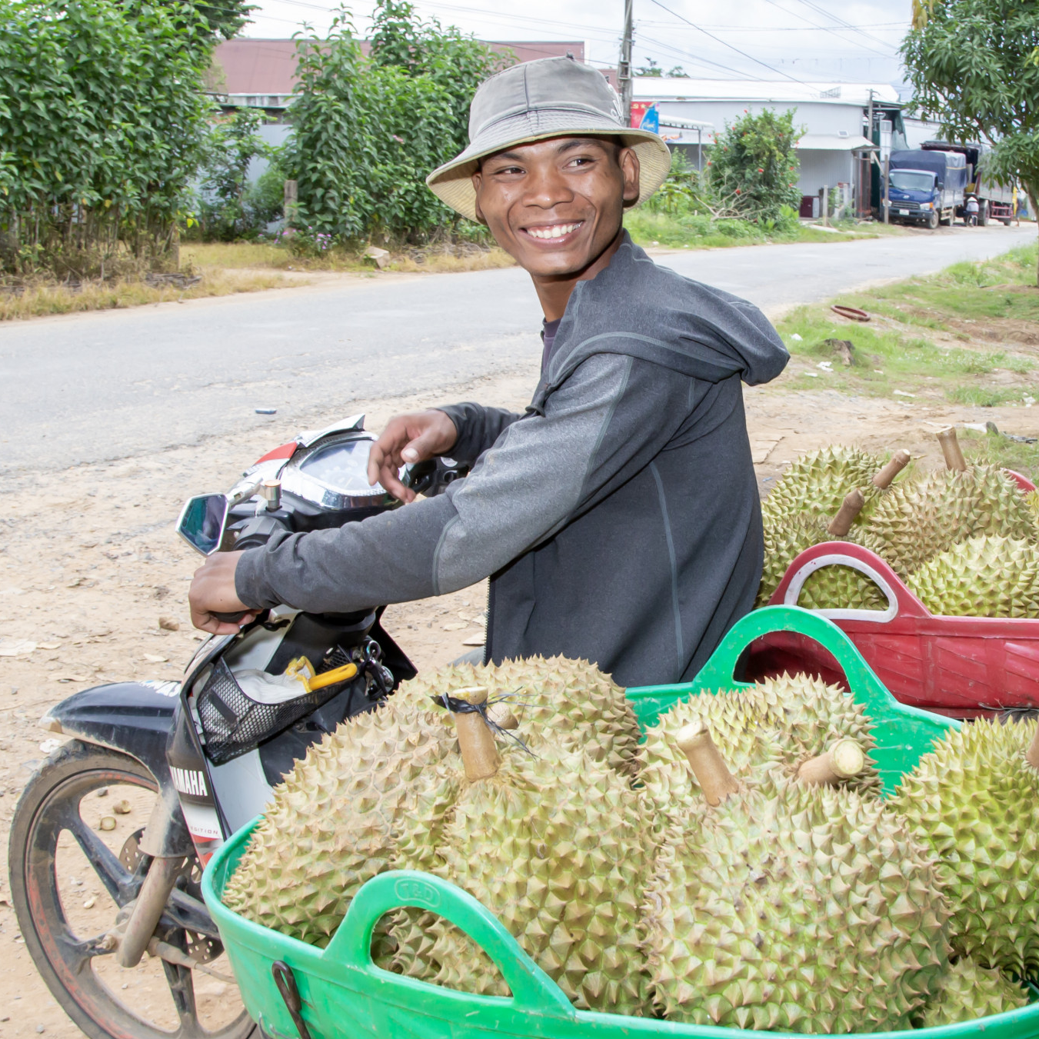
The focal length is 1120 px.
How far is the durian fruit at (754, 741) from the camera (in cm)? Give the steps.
Endpoints: (638, 760), (875, 739)
Real size: about 36.3 cm
Size in pixels = sqrt((875 - 638)^2 + (760 - 739)^2) = 238 px
Distance = focal length * real size / size in pixels = 1120 * 36.3 / 238 = 170.8 cm
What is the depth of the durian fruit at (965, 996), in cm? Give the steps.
Endpoints: (915, 1018), (1028, 993)
Real size: about 14.1 cm
Size in pixels = sqrt((1028 - 915)^2 + (1018 - 993)^2) = 116 px
Distance = focal length * real size / size in pixels = 1120 * 14.1 / 116 = 136.1 cm
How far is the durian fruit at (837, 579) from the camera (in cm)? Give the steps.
Endpoints: (757, 602), (887, 602)
Real size: about 30.8 cm
Size in pixels = 887 - 757 = 130 px
Distance = focal length * real size / size in pixels = 1120 * 30.8 / 130 = 265.4 cm
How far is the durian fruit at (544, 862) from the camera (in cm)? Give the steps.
Endpoints: (579, 751), (581, 1007)
Real size: about 30.8 cm
Size in pixels = sqrt((581 - 579)^2 + (1007 - 751)^2) = 256 px
Distance = focal length * real size / size in pixels = 1120 * 30.8 / 256 = 134.8 cm
